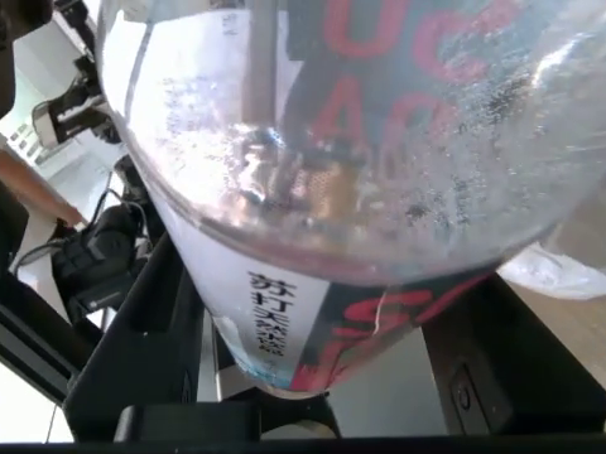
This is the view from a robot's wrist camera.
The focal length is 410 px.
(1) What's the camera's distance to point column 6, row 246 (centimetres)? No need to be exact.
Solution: 23cm
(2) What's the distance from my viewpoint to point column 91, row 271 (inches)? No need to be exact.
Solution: 25in
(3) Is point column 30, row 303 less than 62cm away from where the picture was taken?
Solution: yep
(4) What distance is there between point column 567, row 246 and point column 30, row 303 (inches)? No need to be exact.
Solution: 26in
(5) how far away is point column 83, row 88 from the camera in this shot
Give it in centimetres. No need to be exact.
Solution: 131cm
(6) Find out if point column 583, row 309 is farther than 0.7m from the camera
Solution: nope
